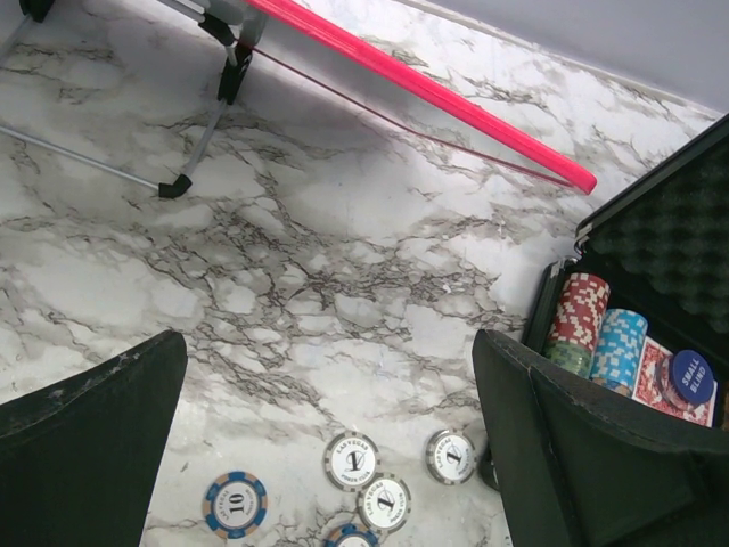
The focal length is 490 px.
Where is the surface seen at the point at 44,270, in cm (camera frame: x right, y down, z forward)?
(-21.1, -0.2, 31.9)

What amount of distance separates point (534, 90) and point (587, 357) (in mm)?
305

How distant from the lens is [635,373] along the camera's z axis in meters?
0.400

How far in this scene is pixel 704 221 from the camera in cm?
38.3

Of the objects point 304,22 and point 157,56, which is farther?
point 157,56

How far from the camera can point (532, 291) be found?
0.450 meters

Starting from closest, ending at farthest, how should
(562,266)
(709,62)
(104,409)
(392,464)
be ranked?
(104,409)
(392,464)
(562,266)
(709,62)

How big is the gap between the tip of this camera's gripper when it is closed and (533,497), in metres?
0.070

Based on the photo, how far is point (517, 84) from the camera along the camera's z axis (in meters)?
0.533

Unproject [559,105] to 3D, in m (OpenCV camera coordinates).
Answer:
(0.215, -0.185, 0.546)

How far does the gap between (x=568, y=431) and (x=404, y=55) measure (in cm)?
47.2

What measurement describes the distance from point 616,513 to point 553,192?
468 millimetres

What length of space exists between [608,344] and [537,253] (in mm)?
105

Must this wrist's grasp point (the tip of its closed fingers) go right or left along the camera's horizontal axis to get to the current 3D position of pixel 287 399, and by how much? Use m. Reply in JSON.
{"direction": "left", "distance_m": 0.044}

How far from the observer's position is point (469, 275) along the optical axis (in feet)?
1.418

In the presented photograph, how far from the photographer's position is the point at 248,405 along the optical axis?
1.102 feet

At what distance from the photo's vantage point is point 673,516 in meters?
0.060

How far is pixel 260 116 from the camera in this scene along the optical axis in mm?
412

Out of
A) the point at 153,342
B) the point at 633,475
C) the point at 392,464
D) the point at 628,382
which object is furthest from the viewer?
the point at 628,382

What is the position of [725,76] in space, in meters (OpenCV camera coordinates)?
(0.439, -0.239, 0.605)

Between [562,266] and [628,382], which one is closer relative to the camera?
[628,382]

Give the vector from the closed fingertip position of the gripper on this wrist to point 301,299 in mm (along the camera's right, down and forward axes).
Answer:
(-38, -1, 224)

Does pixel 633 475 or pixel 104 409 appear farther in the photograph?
pixel 104 409

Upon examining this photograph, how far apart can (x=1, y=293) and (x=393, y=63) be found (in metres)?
0.299

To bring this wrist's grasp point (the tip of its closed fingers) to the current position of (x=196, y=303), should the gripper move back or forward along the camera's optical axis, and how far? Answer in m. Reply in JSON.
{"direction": "forward", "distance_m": 0.197}

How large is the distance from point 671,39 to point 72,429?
2.249ft

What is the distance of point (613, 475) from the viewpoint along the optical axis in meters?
0.073
